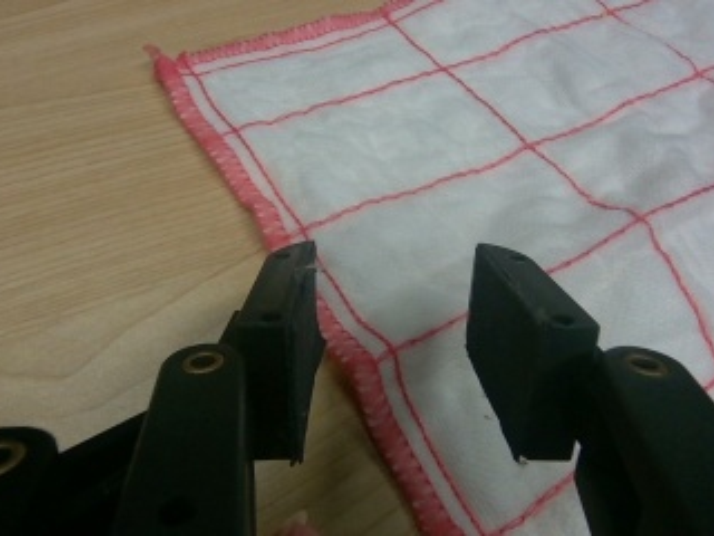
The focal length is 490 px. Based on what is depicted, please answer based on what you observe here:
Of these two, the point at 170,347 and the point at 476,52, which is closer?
the point at 170,347

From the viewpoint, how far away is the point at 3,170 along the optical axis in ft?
0.482

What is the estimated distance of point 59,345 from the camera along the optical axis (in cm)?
12.0

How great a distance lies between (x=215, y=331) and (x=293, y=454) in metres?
0.054

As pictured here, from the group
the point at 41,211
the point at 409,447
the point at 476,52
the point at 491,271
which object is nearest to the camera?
the point at 491,271

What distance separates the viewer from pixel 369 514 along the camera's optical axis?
0.106 meters

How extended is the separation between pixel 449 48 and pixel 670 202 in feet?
0.324

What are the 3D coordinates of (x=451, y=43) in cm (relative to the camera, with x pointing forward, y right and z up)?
(19.4, 3.8, 9.0)

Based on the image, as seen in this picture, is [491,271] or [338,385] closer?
[491,271]

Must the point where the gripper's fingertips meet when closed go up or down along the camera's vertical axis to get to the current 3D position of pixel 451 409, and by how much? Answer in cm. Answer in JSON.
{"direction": "down", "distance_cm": 2.7}

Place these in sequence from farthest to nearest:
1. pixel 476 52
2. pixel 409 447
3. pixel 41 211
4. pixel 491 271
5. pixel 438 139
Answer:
pixel 476 52
pixel 438 139
pixel 41 211
pixel 409 447
pixel 491 271

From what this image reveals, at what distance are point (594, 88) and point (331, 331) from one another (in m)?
0.142

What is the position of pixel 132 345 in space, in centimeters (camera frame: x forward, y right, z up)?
(12.1, -5.7, -2.0)

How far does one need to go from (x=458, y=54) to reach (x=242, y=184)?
103mm

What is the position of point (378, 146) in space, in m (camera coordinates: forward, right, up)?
(0.162, 0.007, 0.041)

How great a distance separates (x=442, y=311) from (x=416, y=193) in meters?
0.041

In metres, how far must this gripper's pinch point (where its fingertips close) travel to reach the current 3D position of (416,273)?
0.027

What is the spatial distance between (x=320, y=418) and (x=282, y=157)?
0.276 feet

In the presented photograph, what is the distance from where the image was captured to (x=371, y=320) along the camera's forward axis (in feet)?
0.425

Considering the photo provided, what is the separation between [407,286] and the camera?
13.6 centimetres

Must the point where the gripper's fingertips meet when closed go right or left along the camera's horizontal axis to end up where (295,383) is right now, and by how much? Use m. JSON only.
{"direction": "left", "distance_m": 0.018}

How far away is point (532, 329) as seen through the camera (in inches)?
2.92

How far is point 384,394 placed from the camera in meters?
0.120

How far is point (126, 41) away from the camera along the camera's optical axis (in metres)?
0.182

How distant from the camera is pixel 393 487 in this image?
10.9cm

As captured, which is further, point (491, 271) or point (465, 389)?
point (465, 389)

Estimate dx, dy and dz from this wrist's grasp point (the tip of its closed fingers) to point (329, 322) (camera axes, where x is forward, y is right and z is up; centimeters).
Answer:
(1.5, -1.5, -0.7)
